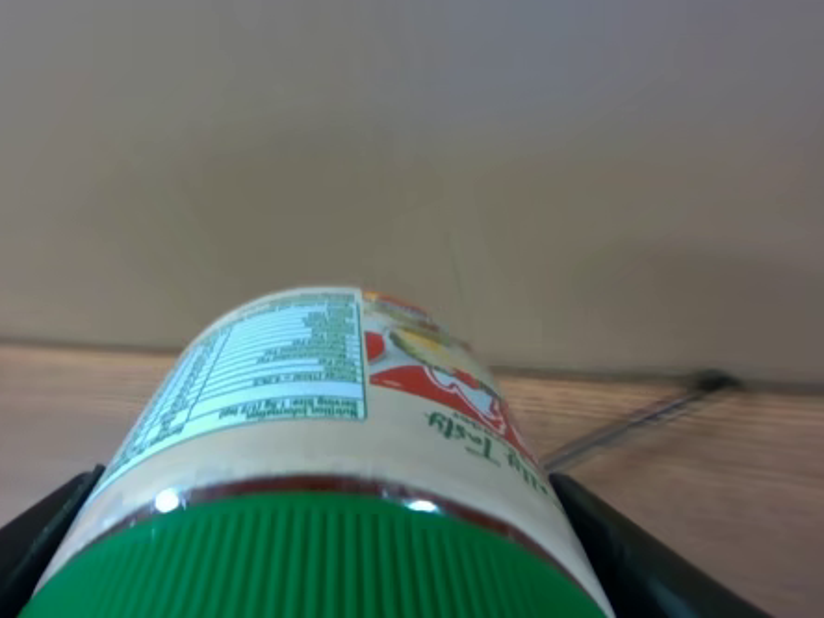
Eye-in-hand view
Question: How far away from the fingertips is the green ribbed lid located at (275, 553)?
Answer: It's 0.042 metres.

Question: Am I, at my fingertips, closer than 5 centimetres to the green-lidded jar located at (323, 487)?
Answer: yes

